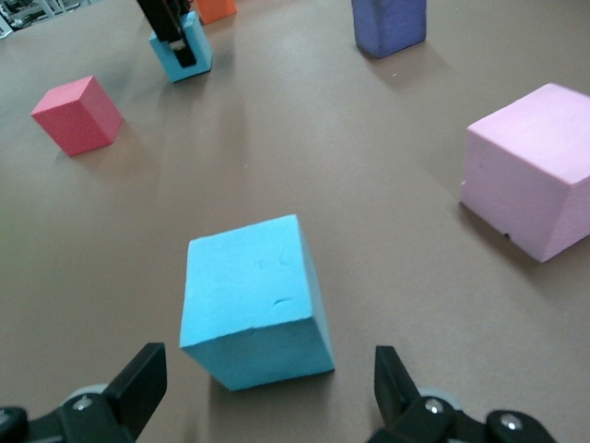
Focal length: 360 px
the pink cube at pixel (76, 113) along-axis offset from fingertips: 9.9 in.
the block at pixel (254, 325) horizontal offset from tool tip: 0.3 in left.
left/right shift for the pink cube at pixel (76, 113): 9.2 in left.
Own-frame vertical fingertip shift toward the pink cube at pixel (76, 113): Up.
